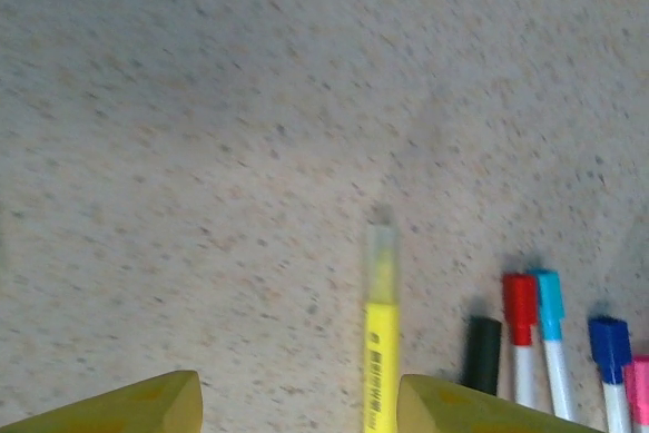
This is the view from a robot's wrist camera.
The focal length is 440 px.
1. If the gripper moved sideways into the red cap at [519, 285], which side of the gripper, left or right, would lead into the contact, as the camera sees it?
right
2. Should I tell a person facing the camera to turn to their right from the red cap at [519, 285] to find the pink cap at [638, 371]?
no
